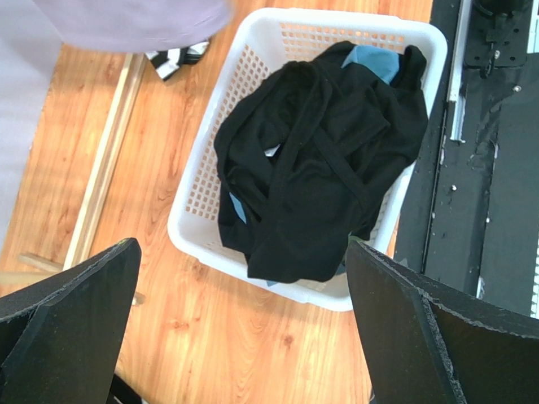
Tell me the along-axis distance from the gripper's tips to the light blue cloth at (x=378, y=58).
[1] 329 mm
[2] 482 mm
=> [1] 329 mm
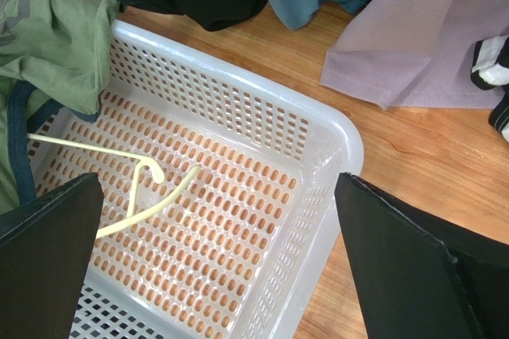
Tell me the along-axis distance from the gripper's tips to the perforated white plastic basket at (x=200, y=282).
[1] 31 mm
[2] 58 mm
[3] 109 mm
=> [2] 58 mm
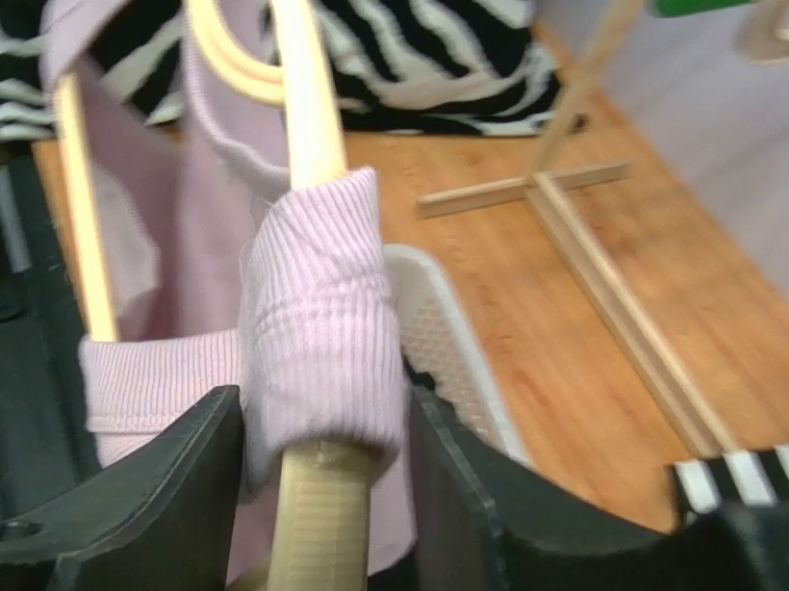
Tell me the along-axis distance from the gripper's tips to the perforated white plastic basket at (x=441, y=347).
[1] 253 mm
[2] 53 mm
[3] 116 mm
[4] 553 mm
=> [1] 253 mm
